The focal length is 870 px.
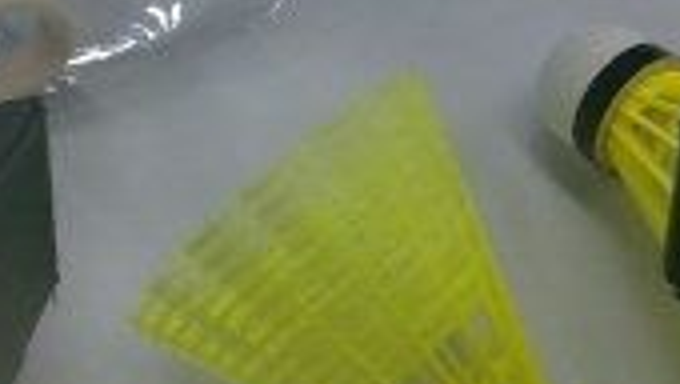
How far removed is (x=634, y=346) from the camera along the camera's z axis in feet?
0.547

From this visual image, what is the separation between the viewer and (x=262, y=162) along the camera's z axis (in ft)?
0.617

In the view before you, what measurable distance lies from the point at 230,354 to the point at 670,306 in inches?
3.45

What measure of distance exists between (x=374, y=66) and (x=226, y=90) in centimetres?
3.4

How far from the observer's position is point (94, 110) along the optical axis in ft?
0.640

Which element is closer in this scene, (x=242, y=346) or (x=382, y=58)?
(x=242, y=346)

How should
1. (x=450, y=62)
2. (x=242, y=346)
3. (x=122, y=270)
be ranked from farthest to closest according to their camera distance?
(x=450, y=62) > (x=122, y=270) > (x=242, y=346)

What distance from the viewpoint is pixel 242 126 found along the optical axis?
192 millimetres

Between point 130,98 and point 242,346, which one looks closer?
point 242,346

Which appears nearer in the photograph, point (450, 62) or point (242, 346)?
point (242, 346)

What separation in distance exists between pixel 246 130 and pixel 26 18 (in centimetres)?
5.8

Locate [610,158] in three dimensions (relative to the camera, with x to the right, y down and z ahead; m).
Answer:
(0.051, -0.007, 0.171)

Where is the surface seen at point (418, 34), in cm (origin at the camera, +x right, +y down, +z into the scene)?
(1.8, -3.7, 20.3)

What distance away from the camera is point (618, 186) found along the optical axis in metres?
0.182

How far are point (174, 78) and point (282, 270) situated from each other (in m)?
0.091

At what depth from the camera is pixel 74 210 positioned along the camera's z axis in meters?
0.183

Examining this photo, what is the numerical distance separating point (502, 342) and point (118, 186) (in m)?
0.091

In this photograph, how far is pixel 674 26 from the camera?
202 mm

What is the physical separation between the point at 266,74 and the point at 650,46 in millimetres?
82

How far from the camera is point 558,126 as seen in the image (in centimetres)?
17.7

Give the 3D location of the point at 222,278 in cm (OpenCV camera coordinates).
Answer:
(-1.7, 1.2, 12.2)

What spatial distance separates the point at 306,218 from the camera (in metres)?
0.122

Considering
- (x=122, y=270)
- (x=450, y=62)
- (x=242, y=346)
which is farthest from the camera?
(x=450, y=62)
